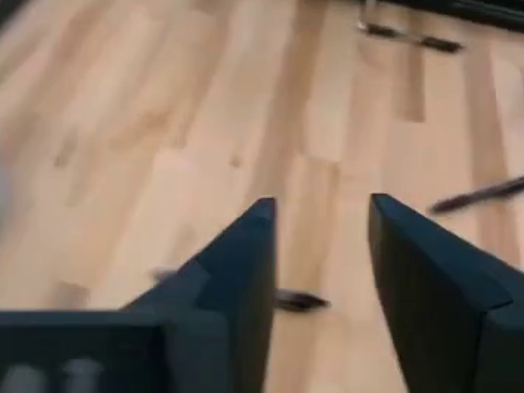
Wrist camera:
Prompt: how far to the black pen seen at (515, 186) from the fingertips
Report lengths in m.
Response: 0.45

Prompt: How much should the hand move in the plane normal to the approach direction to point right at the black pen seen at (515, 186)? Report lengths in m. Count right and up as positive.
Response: [0.23, -0.16]

